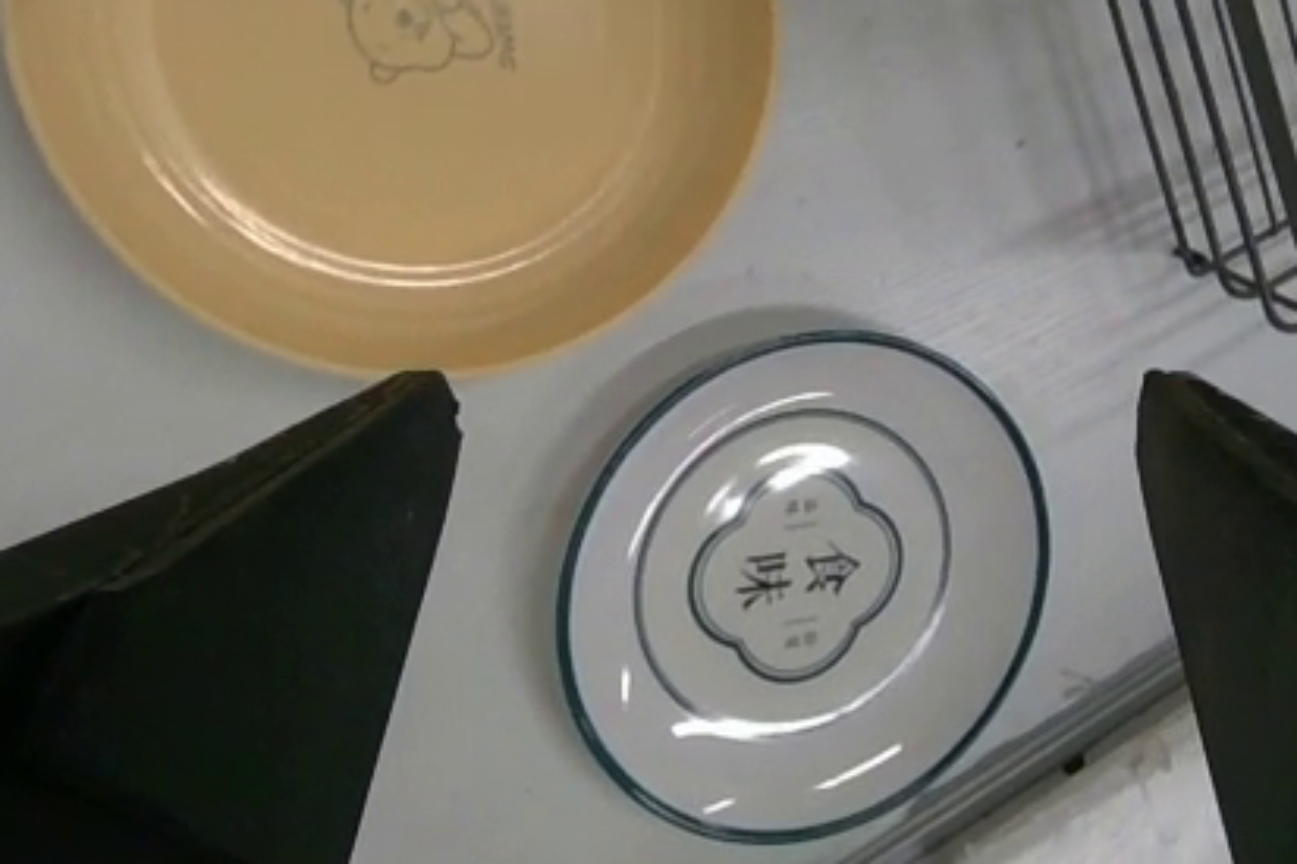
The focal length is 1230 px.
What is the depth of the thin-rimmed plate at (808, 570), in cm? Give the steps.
Physical span ≈ 17.9 cm
Edges: (682, 825), (919, 351)
Span in pixels = √((919 − 682)² + (825 − 351)²) = 530 px
Distance = focal length × physical span / span in pixels = 1230 × 17.9 / 530 = 41.5 cm
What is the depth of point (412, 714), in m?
0.382
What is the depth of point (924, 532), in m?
0.442
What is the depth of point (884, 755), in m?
0.448
